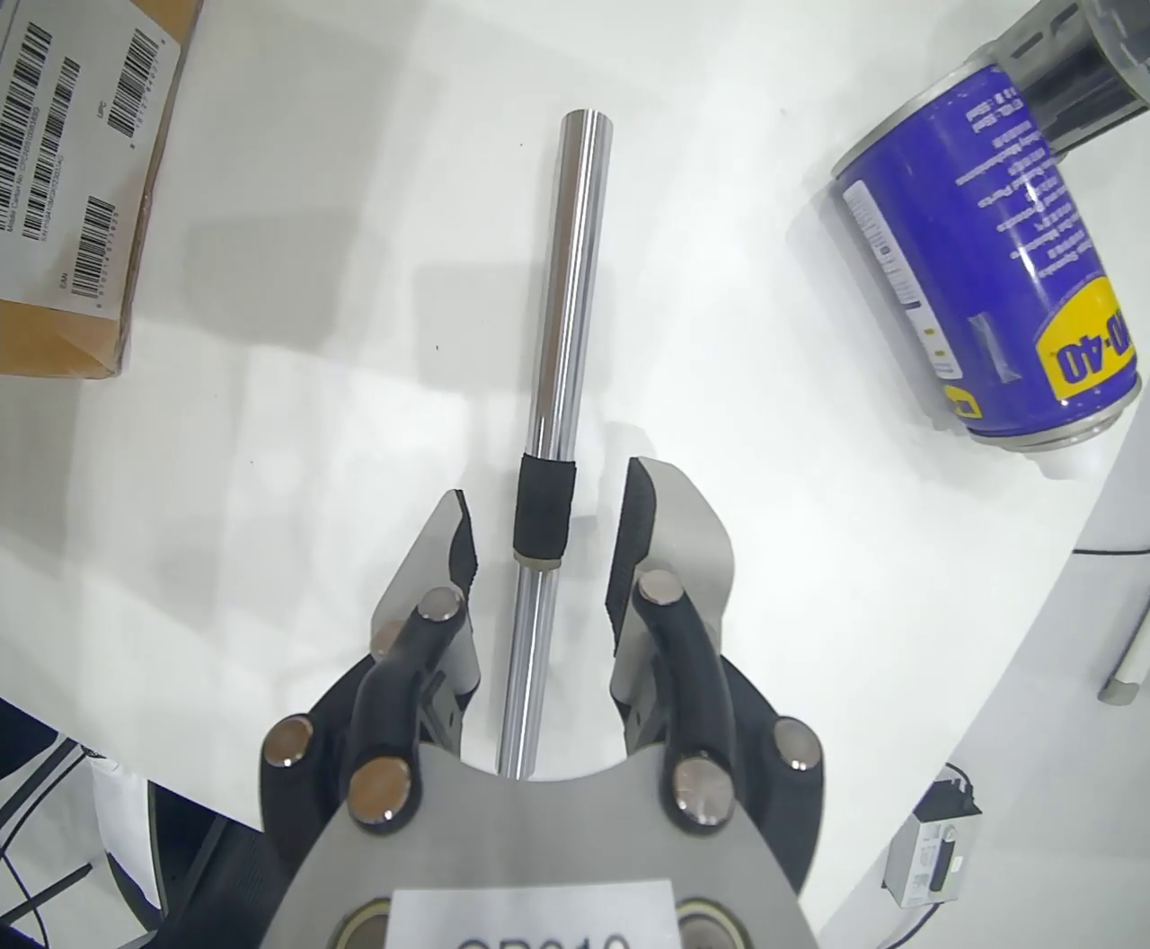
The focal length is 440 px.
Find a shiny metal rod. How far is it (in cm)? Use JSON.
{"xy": [566, 297], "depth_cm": 13.5}
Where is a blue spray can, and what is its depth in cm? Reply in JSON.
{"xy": [988, 270], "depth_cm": 9.8}
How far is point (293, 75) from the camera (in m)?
0.137
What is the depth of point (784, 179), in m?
0.133
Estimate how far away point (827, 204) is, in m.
0.134
